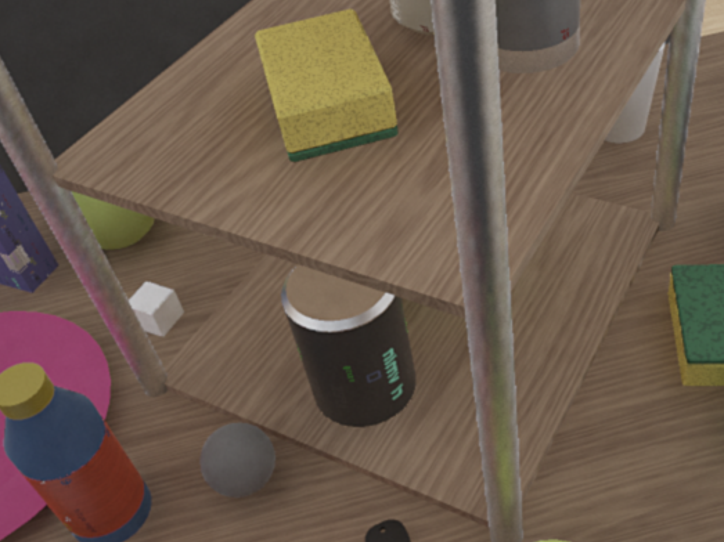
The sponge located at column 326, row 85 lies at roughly 47.3 cm from the camera.
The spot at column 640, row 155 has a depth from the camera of 75.8 cm.
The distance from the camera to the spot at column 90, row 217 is 73.0 cm.
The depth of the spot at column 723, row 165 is 73.1 cm.
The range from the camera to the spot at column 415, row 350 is 62.9 cm.
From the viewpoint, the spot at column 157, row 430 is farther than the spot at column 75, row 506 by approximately 9.8 cm.
